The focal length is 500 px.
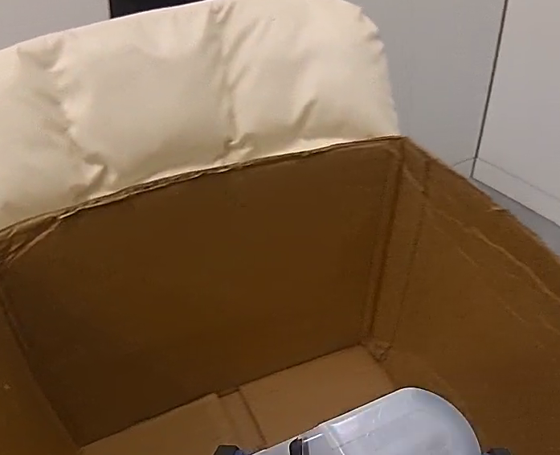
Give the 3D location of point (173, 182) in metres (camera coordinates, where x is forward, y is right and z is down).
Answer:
(0.294, -0.064, -0.029)

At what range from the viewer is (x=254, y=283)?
14.19 inches

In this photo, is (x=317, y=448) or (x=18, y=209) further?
(x=18, y=209)

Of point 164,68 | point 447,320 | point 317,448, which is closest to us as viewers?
point 317,448

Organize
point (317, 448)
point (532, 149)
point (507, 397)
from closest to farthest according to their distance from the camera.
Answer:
point (317, 448)
point (507, 397)
point (532, 149)

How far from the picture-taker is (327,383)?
0.423 m

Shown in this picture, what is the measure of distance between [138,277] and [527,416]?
0.272 meters

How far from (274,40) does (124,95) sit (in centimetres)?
15.9

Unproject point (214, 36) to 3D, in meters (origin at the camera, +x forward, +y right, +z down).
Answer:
(0.482, -0.072, -0.199)

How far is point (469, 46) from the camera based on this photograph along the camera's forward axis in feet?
4.252

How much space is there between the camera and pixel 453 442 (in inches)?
4.04

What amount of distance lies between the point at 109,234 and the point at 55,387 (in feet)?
0.426

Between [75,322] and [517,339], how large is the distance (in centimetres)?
28.9

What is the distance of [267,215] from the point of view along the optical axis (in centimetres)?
33.3

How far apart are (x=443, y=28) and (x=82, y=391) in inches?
48.14

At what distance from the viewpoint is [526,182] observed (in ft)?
4.758

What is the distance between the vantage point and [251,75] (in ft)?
1.627

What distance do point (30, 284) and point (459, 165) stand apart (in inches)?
59.21

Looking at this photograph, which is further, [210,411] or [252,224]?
[210,411]

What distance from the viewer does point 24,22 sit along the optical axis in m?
0.637

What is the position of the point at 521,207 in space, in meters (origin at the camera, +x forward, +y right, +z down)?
(1.464, 0.772, -0.089)

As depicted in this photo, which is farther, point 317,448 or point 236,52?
point 236,52

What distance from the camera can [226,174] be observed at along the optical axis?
0.305 metres
